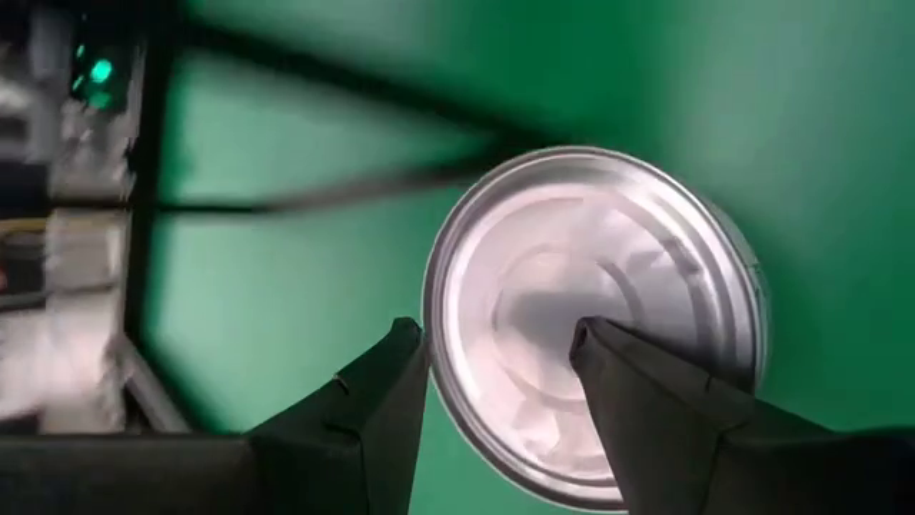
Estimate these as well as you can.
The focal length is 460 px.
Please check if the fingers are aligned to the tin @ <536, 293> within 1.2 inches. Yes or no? Yes.
